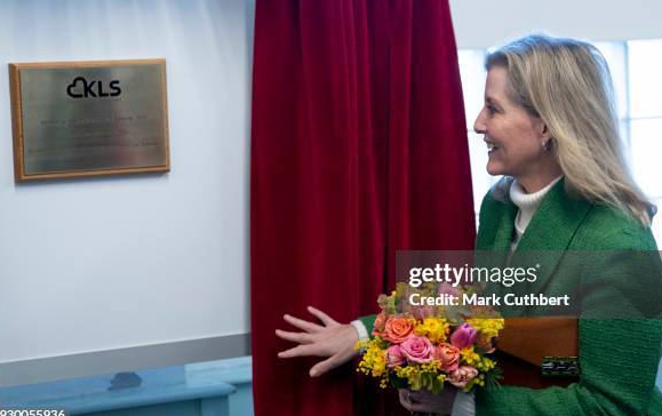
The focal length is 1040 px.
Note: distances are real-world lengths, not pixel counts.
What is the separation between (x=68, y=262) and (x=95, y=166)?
0.26 meters

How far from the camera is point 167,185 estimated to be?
2.81m

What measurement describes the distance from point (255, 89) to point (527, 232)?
812 mm

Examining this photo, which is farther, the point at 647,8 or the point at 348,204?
the point at 647,8

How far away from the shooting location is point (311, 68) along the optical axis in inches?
108

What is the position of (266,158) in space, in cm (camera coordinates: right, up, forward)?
(-17, 13, 279)

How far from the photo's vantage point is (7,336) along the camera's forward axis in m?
2.68

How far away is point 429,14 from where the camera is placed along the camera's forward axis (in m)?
2.88

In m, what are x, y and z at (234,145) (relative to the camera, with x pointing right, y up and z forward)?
(-0.26, 0.17, 2.86)

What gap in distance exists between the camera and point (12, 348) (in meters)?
2.68

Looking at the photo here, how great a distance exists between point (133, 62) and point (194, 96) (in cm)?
19

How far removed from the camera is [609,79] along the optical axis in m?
2.51

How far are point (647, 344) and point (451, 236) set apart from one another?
80 cm

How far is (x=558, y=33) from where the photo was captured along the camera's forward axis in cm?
320

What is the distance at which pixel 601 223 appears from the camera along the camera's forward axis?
7.80 feet

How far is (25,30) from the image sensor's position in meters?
2.62

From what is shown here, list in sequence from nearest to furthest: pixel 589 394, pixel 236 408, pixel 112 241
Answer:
pixel 589 394, pixel 112 241, pixel 236 408

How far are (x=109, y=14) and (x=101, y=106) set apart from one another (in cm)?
24

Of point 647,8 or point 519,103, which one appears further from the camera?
point 647,8

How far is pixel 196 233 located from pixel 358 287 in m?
0.47

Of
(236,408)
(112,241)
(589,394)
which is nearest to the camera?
(589,394)

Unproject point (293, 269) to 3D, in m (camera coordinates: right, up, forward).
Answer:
(-0.10, -0.17, 2.83)
